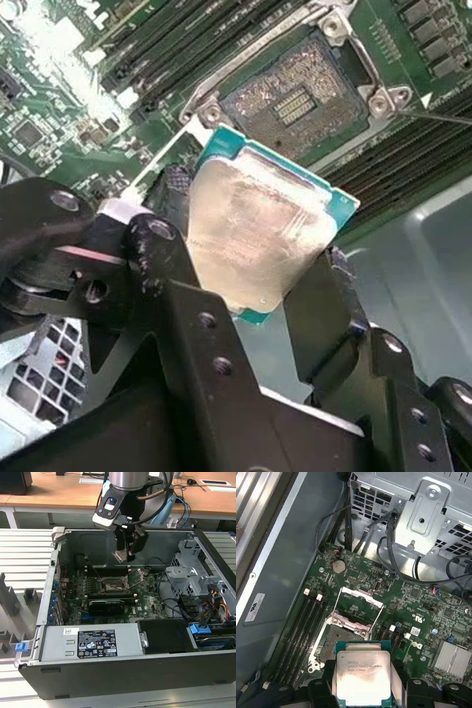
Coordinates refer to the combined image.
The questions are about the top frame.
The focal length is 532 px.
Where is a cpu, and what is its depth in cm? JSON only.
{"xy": [263, 215], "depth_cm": 14.2}
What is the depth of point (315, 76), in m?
0.259
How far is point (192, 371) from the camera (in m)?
0.075
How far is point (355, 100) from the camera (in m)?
0.266
